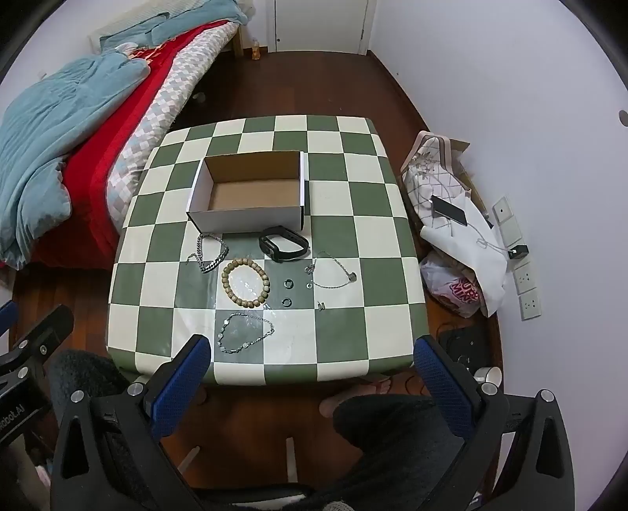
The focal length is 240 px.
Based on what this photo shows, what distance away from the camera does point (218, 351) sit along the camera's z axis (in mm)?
326

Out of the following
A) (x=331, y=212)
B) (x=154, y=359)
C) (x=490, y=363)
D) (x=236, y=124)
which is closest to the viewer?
(x=154, y=359)

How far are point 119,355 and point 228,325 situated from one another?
22.6 cm

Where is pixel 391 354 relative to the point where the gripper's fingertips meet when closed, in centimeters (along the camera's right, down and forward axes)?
(12.0, 9.6, 20.9)

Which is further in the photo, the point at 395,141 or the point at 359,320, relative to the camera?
the point at 395,141

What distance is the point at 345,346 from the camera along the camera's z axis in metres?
0.340

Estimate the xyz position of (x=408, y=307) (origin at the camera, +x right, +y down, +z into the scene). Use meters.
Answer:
(0.154, 0.064, 0.366)

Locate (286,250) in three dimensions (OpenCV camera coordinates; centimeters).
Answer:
(-4.1, -2.7, 38.8)

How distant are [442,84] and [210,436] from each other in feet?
6.000

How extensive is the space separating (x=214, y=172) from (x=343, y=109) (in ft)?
3.901

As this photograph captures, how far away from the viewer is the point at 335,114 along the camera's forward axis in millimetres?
1201

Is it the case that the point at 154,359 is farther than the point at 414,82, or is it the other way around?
the point at 414,82

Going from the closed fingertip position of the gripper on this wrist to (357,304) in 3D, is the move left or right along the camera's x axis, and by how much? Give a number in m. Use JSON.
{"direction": "right", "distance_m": 0.068}

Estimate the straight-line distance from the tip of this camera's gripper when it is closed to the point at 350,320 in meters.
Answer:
0.236

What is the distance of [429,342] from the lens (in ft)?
0.313

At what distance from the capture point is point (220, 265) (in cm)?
37.4

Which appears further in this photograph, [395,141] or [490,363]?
[395,141]

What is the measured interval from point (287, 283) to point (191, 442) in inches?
28.66

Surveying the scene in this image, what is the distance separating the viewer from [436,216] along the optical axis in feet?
2.421

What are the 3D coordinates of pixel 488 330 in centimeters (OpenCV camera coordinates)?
(71.3, 25.3, 76.5)

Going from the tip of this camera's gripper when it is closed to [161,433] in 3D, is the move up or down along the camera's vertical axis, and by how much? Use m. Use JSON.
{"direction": "down", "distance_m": 0.019}

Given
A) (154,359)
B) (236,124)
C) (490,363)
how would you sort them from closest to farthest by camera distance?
(154,359) < (236,124) < (490,363)

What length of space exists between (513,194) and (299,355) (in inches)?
34.48

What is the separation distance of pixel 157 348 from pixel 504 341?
1056mm

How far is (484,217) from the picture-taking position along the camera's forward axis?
74.5 centimetres

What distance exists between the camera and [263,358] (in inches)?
12.90

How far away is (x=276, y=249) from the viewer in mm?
357
